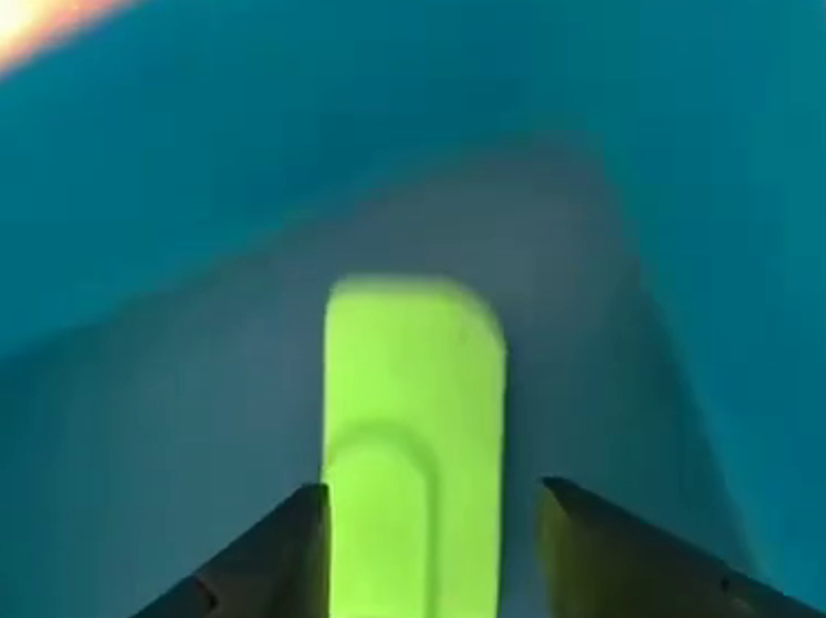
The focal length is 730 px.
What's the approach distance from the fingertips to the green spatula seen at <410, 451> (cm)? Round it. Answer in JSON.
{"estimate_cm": 2}
